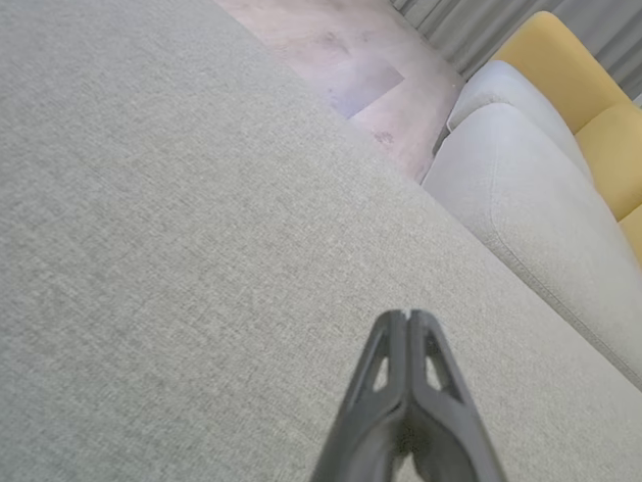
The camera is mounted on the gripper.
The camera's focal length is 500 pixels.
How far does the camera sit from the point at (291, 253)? 24.3 centimeters.
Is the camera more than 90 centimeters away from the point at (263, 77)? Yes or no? No.
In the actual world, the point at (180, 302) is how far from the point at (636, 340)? 71.2 centimeters.
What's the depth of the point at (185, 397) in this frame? 16.0 centimeters.
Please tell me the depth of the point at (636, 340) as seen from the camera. 66.4 centimeters.
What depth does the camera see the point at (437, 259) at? 33.9 centimeters.
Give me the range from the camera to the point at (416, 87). 232.6 centimeters.
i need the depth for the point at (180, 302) 18.5 centimeters.
